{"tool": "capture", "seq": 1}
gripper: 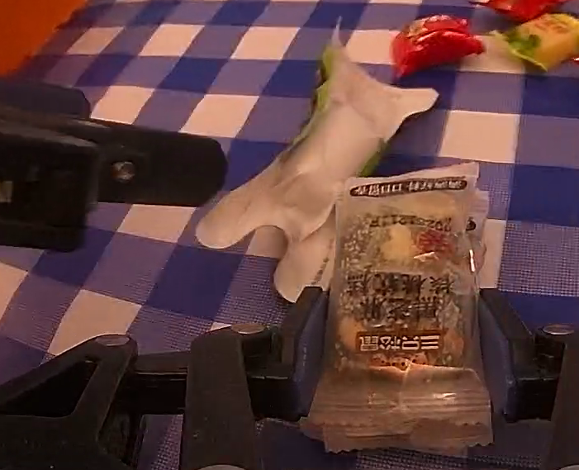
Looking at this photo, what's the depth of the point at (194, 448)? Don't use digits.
Seven centimetres.
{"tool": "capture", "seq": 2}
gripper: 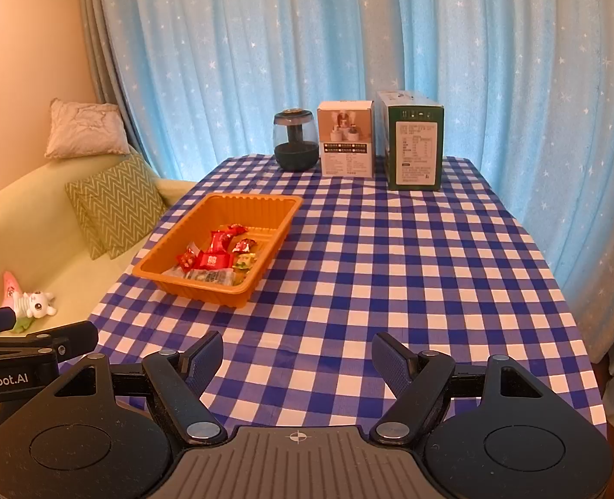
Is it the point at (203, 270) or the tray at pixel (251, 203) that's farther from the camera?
The tray at pixel (251, 203).
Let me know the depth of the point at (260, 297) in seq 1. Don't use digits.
Twenty centimetres.
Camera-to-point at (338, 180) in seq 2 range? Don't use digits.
Eighty centimetres.
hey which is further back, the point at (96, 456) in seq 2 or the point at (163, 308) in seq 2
The point at (163, 308) in seq 2.
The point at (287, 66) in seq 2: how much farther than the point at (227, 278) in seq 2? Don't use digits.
Forty-nine centimetres.
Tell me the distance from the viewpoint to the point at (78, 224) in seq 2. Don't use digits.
One hundred twenty-one centimetres.
